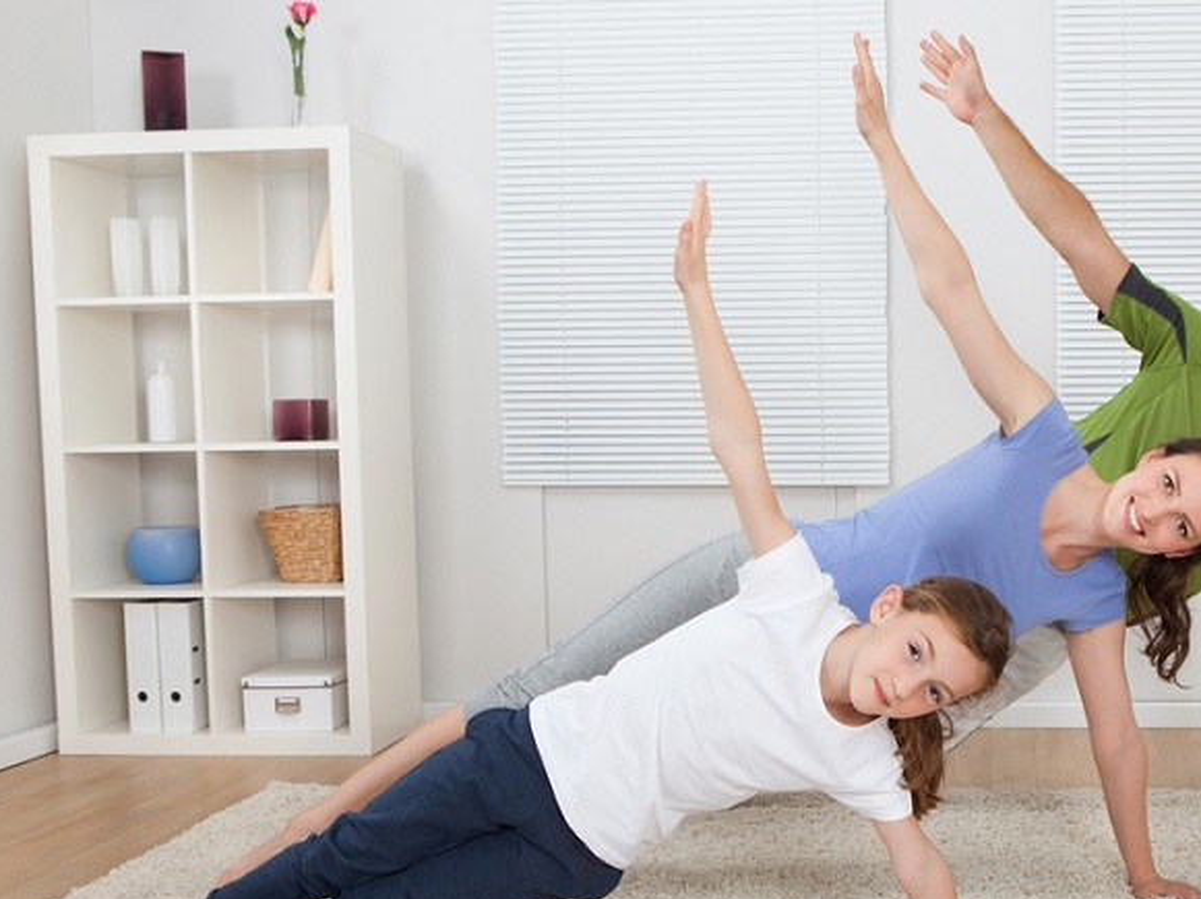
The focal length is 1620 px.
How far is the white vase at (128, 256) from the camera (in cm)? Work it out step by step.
Endpoints: (124, 216), (128, 297)
Physical size ≈ 20.7 cm
Size in the image = √((128 − 124)² + (297 − 216)²) = 81 px
Distance = focal length × physical size ÷ size in the image = 1620 × 20.7 ÷ 81 = 414.0 cm
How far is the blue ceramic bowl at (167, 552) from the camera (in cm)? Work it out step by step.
Endpoints: (124, 555), (200, 555)
Physical size ≈ 19.5 cm
Size in the image = 200 − 124 = 76 px
Distance = focal length × physical size ÷ size in the image = 1620 × 19.5 ÷ 76 = 415.7 cm
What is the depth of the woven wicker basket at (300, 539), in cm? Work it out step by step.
Endpoints: (260, 531), (342, 531)
Physical size ≈ 21.0 cm
Size in the image = 342 − 260 = 82 px
Distance = focal length × physical size ÷ size in the image = 1620 × 21.0 ÷ 82 = 414.9 cm
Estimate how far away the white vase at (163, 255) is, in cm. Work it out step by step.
Endpoints: (165, 215), (164, 296)
Physical size ≈ 20.9 cm
Size in the image = √((165 − 164)² + (296 − 215)²) = 81 px
Distance = focal length × physical size ÷ size in the image = 1620 × 20.9 ÷ 81 = 418.0 cm
